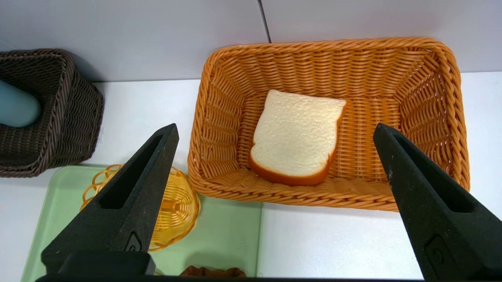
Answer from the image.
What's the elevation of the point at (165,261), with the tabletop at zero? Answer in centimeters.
0 centimetres
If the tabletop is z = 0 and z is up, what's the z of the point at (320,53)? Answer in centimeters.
8 centimetres
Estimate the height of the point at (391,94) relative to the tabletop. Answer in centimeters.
2 centimetres
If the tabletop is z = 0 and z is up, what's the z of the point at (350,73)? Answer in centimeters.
5 centimetres
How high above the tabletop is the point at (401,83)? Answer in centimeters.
4 centimetres
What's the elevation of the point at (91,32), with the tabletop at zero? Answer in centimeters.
14 centimetres
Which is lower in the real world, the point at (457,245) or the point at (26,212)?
the point at (26,212)
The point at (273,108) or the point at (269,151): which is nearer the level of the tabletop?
the point at (273,108)
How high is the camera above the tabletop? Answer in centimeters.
37 centimetres
